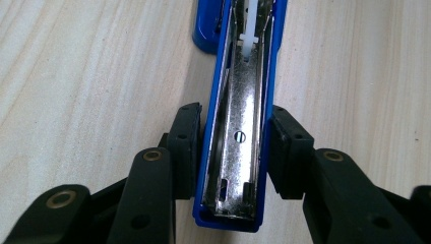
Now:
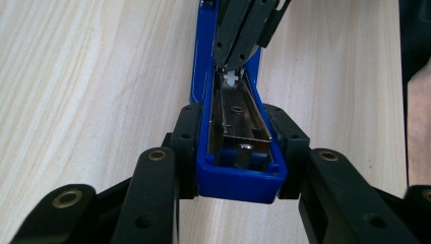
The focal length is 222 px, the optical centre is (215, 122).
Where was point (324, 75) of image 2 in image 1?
[365, 24]
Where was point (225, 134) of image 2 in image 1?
moved
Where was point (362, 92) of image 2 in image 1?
[409, 48]
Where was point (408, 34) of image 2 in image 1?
out of view
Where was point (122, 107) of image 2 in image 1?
[99, 41]
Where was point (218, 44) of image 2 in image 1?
moved
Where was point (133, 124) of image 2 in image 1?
[114, 65]
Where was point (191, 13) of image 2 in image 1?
out of view
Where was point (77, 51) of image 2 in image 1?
out of view
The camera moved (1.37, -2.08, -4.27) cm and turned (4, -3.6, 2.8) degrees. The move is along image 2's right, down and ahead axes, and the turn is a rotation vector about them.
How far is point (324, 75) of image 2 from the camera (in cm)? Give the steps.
Match in image 1: (365, 24)
Lens distortion: small
Corrected for the turn = (365, 24) rotated by (-4, 3.6, -2.8) degrees = (377, 31)
Shift in x = 377 - 324 = 53 px
Pixels from centre = 377 - 215 = 162 px
Depth = (focal length × move right - pixels from centre × move ahead) / shift = (222 × 1.37 - 162 × (-4.27)) / 53 = (304.14 - (-691.74)) / 53 = 995.88 / 53 = 18.8 cm
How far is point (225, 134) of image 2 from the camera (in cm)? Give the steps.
Match in image 1: it moved, so can't triangulate
Depth by eye ≈ 7.0 cm
